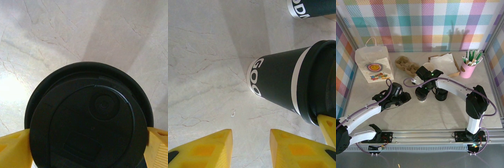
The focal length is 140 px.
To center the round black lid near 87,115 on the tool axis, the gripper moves 0 mm to the left and 20 mm up.
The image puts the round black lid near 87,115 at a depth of 81 mm.
